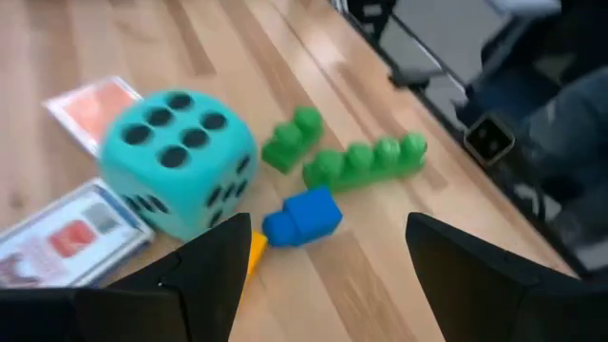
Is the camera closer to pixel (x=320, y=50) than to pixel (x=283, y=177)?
no
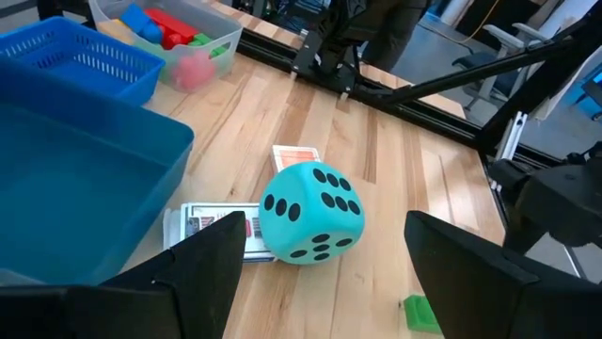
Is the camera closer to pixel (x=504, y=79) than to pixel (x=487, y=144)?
no
